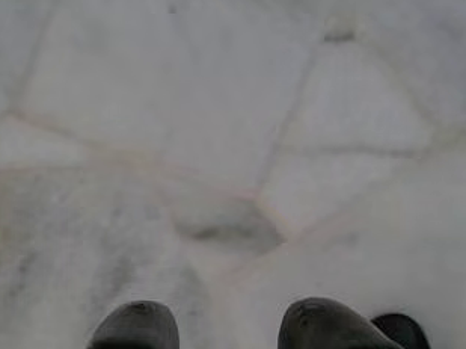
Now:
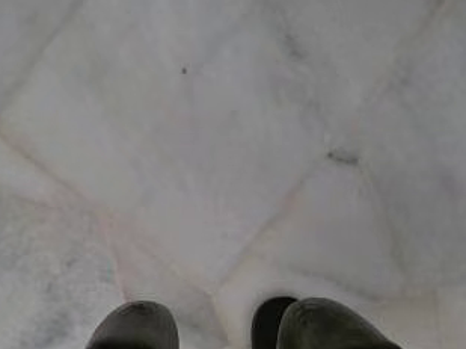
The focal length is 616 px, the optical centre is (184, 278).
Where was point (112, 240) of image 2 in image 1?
[149, 179]
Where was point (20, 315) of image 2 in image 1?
[84, 273]
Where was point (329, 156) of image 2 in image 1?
[326, 39]
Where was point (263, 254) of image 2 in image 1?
[291, 147]
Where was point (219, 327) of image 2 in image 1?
[270, 226]
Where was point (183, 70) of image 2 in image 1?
[170, 10]
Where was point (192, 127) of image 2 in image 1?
[193, 55]
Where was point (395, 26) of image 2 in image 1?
out of view
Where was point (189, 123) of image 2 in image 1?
[189, 52]
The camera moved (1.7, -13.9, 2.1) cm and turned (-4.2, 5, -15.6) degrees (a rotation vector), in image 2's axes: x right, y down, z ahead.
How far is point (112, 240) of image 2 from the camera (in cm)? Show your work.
Same point in image 1: (149, 179)
Lens distortion: small
With the camera's turn undone = (149, 179) rotated by (4.2, -5, 15.6) degrees = (129, 118)
Disparity in y = 118 − 240 = -122 px
Pixels from centre = 118 − 278 = -160 px
Depth = (focal length × move down − pixels from centre × move ahead) / disparity = (616 × (-13.9) − (-160) × 2.1) / (-122) = (-8562.4 − (-336)) / (-122) = -8226.4 / (-122) = 67.4 cm
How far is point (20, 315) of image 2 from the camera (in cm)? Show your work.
Same point in image 1: (84, 273)
Lens distortion: small
With the camera's turn undone = (84, 273) rotated by (4.2, -5, 15.6) degrees = (39, 193)
Disparity in y = 193 − 315 = -122 px
Pixels from centre = 193 − 278 = -85 px
Depth = (focal length × move down − pixels from centre × move ahead) / disparity = (616 × (-13.9) − (-85) × 2.1) / (-122) = (-8562.4 − (-178.5)) / (-122) = -8383.9 / (-122) = 68.7 cm
